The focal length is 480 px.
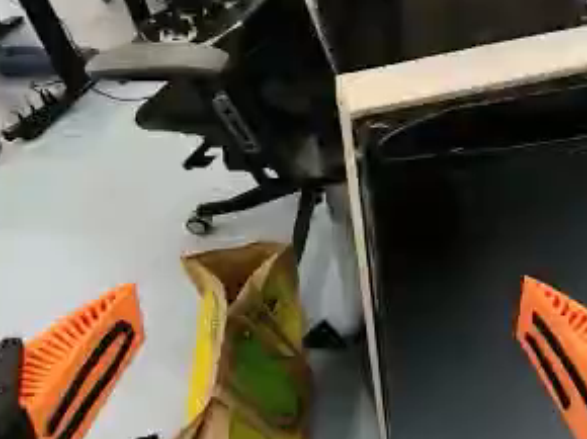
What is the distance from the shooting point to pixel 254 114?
2.703 ft

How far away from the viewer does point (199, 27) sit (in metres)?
2.214

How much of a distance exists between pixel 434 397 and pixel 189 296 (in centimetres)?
84.6

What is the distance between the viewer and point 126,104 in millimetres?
2013

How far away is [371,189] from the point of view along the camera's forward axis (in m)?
0.287

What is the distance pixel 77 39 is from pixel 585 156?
9.416 feet

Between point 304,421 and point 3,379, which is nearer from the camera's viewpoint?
point 3,379

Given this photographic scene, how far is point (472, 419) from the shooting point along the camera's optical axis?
1.699 ft

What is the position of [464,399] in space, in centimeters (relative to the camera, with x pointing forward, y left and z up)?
(48.6, -17.4, -18.2)

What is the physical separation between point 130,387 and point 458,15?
997mm

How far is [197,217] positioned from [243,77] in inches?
26.05

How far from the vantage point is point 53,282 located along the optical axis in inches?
52.79

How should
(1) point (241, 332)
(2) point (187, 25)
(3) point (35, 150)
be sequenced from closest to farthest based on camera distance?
(1) point (241, 332)
(3) point (35, 150)
(2) point (187, 25)

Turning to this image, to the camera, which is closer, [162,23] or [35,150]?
[35,150]

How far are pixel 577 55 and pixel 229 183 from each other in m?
1.282

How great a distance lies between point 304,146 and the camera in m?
0.885

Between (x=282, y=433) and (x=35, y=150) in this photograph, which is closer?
(x=282, y=433)

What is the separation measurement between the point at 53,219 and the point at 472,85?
1518 millimetres

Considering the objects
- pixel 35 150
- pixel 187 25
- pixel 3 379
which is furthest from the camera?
pixel 187 25

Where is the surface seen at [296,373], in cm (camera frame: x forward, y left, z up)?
(94.4, -0.9, -29.4)

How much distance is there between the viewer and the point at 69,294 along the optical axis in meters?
1.298

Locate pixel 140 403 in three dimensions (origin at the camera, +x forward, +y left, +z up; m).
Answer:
(1.038, 0.310, -0.377)

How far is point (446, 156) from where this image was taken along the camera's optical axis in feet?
0.892
